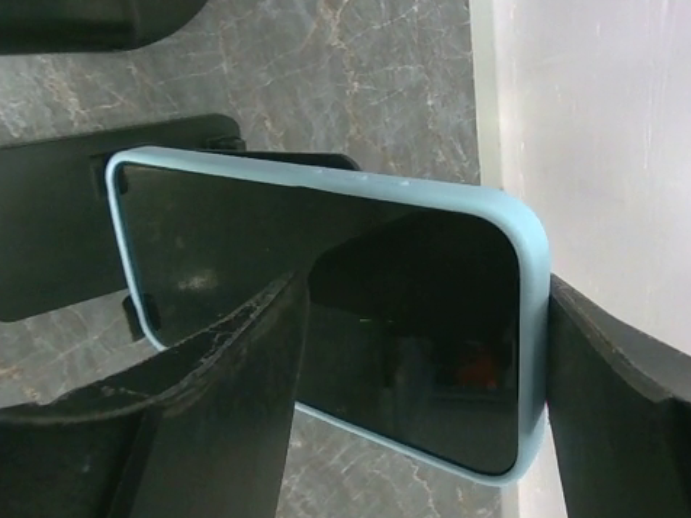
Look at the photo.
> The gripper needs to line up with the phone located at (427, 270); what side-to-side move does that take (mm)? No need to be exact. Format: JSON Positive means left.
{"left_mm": -2}
